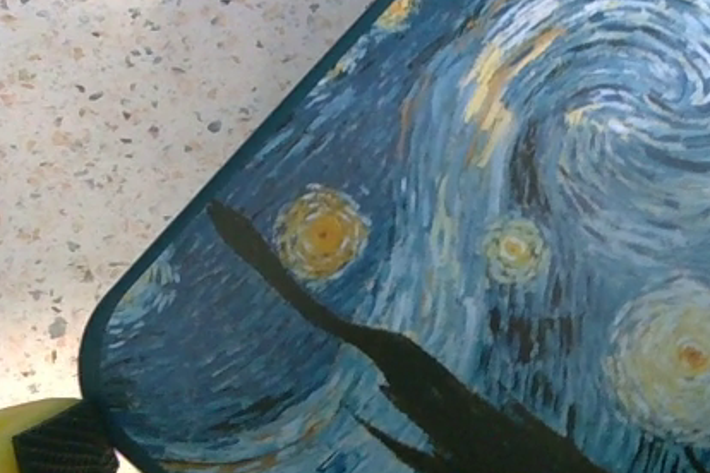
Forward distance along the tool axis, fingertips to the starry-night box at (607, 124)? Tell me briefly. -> Roughly 24 millimeters ahead of the tips.
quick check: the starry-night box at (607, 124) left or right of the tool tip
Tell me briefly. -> Right!
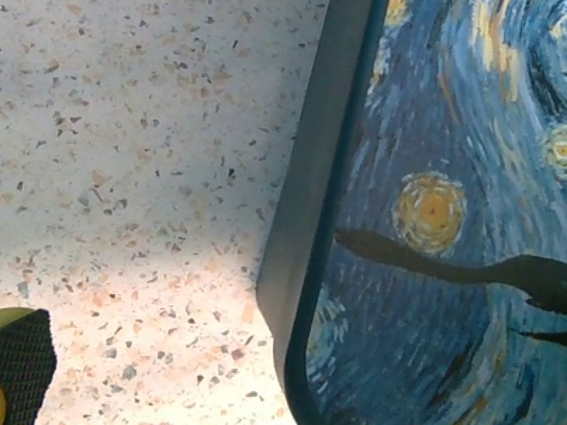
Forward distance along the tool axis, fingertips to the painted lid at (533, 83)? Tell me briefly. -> Roughly 22 millimeters ahead of the tips.
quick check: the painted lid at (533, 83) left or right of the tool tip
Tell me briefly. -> Right!
